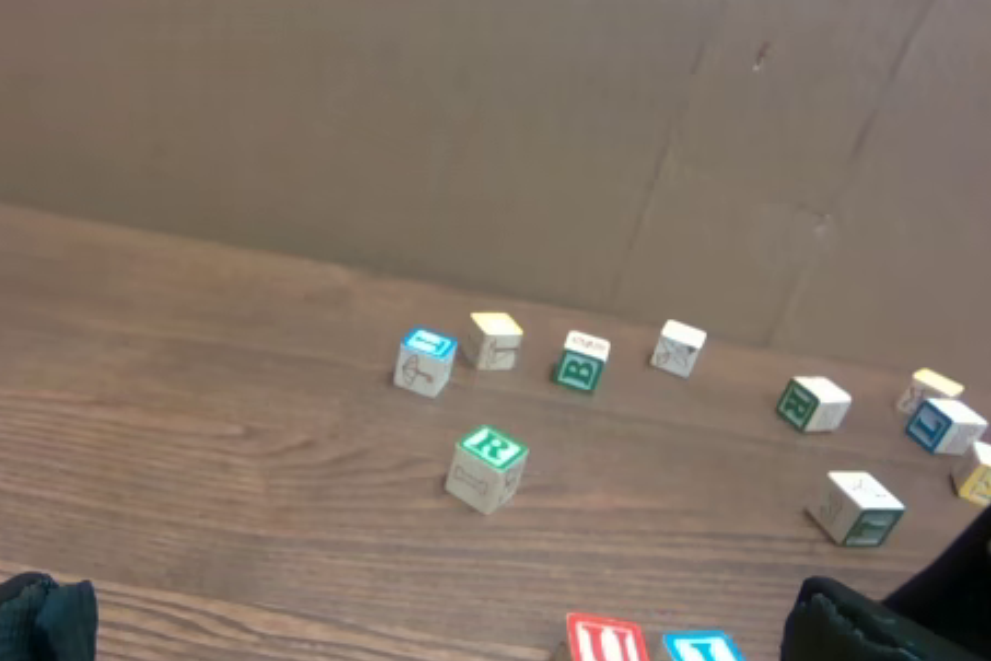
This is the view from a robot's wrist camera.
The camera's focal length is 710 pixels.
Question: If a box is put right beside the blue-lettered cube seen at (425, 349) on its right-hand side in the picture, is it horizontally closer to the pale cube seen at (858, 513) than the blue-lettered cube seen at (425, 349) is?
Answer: yes

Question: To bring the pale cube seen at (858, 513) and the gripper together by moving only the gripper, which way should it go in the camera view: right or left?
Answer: right

